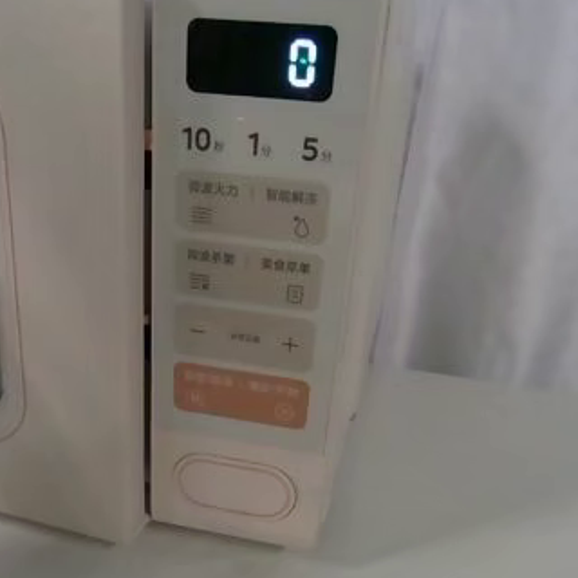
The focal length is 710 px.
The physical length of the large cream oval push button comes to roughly 5.5 cm.
